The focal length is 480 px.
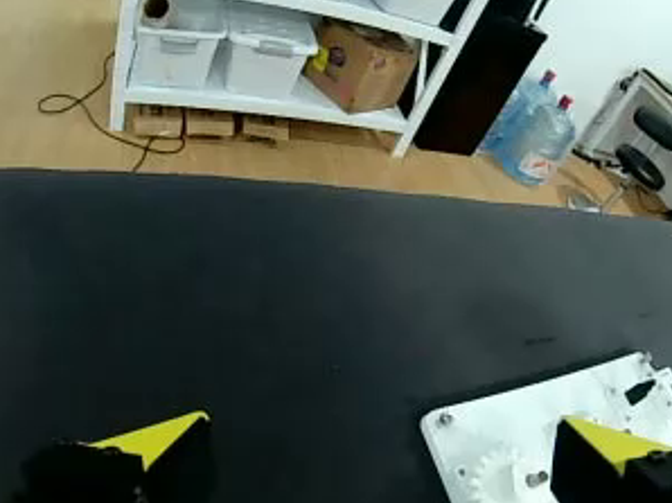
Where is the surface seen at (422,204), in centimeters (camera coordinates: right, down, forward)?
(8.7, -4.8, 47.3)

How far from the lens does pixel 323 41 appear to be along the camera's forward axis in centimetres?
158.6

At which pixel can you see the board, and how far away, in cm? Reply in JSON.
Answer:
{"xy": [506, 477], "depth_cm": 25.6}

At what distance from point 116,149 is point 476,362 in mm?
1340

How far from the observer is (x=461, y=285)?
1.337ft

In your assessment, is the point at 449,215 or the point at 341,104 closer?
the point at 449,215

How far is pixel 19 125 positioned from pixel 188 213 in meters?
1.347

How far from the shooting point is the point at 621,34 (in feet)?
6.889

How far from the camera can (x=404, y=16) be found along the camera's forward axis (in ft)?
4.592

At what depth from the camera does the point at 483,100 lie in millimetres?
1796

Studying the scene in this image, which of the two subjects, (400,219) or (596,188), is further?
(596,188)

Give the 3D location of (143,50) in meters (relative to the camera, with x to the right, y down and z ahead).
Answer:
(-0.605, -0.611, 1.289)

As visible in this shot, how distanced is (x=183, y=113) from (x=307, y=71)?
0.490 metres

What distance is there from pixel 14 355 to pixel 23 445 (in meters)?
0.056

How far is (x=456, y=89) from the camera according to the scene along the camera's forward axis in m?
1.743

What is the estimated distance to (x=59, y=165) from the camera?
1.227 meters

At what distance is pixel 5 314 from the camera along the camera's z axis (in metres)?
0.242

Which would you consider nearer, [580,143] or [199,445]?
[199,445]
